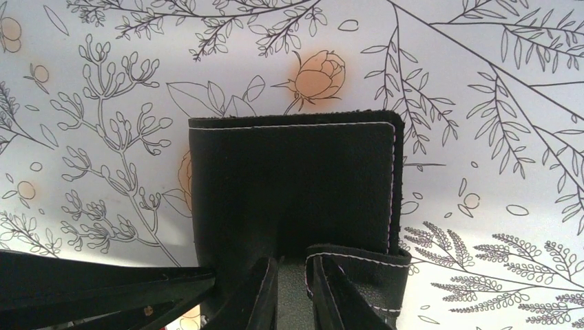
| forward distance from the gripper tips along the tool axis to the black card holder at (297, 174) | 0.8 in |
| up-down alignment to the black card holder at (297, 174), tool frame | 1.0 in up |
